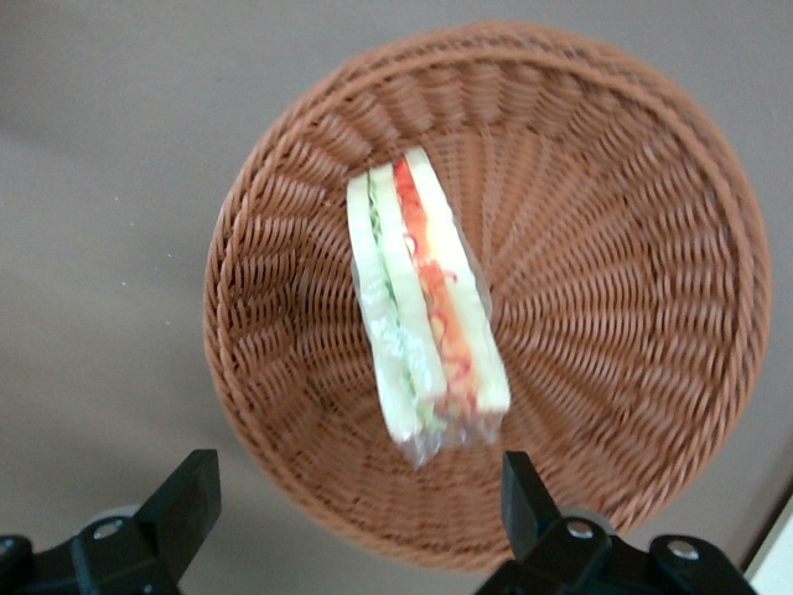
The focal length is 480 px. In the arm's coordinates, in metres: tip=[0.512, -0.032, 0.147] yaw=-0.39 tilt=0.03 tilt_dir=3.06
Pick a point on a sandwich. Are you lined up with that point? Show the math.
Sandwich: at (425, 311)
Going straight down, the gripper lands at: (385, 345)
Offset right in the image ≈ 0.022 m
Offset up in the image ≈ 0.043 m
Image right, in the arm's axes = (cos(yaw), sin(yaw)) = (cos(-0.39), sin(-0.39)) = (0.925, -0.380)
Image up, in the arm's axes = (-sin(yaw), cos(yaw)) = (0.380, 0.925)
Move = offset right · image right + offset up · image up = 0.022 · (0.925, -0.380) + 0.043 · (0.380, 0.925) = (0.037, 0.031) m
Target = tip + move = (0.512, -0.032) + (0.037, 0.031) = (0.549, -0.001) m
Distance to move = √(0.037² + 0.031²) = 0.048 m
Lined up (within 0.02 m)? 0.048 ≥ 0.02, so no
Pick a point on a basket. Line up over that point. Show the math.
Basket: at (618, 311)
Going straight down, the gripper lands at: (385, 345)
Offset right in the image ≈ 0.141 m
Offset up in the image ≈ 0.025 m
Image right, in the arm's axes = (cos(yaw), sin(yaw)) = (cos(-0.39), sin(-0.39)) = (0.925, -0.380)
Image up, in the arm's axes = (-sin(yaw), cos(yaw)) = (0.380, 0.925)
Move = offset right · image right + offset up · image up = 0.141 · (0.925, -0.380) + 0.025 · (0.380, 0.925) = (0.140, -0.030) m
Target = tip + move = (0.512, -0.032) + (0.140, -0.030) = (0.652, -0.062) m
Distance to move = √(0.140² + (-0.030)²) = 0.143 m
Lined up to begin with (within 0.02 m)? 0.143 ≥ 0.02, so no
